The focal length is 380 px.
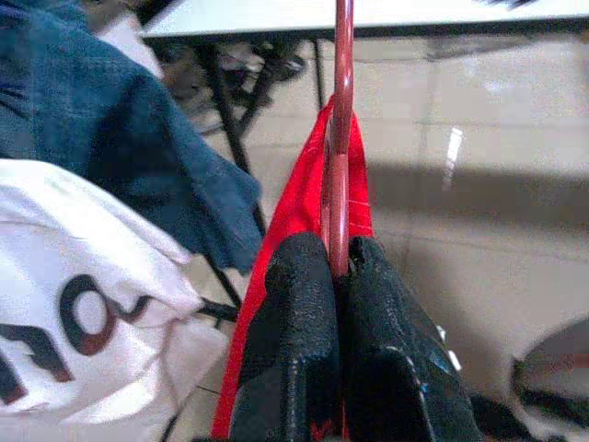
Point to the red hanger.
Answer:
[342,138]

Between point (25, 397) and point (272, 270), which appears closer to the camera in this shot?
point (272, 270)

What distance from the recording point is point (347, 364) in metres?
0.064

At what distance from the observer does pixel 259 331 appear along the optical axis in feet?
0.216

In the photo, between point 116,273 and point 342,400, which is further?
point 116,273

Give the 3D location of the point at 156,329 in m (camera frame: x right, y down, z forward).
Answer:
(-0.177, 0.132, 0.470)

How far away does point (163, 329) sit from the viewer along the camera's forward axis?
0.482 m

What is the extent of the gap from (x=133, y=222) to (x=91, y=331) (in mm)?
139

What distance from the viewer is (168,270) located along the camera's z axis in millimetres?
417

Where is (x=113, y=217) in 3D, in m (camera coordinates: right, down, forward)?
(-0.178, -0.006, 0.361)

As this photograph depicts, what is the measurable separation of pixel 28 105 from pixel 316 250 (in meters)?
0.379

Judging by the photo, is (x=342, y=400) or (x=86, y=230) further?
(x=86, y=230)

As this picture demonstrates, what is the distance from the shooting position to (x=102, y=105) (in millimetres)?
357

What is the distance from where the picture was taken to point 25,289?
0.355 m

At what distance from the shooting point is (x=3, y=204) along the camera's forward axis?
30.8 centimetres

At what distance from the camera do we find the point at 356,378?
0.201 ft

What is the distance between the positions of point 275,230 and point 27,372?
41.6cm

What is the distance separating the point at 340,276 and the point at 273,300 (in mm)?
19
